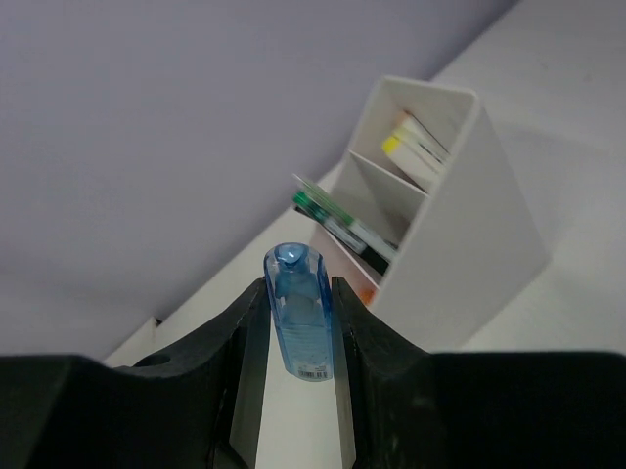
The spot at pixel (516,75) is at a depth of 0.38 meters.
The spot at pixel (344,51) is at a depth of 0.45 meters.
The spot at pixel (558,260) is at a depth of 0.25 meters.
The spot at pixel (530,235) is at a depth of 0.23 meters.
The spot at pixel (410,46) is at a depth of 0.46 meters.
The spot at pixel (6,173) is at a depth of 0.42 meters.
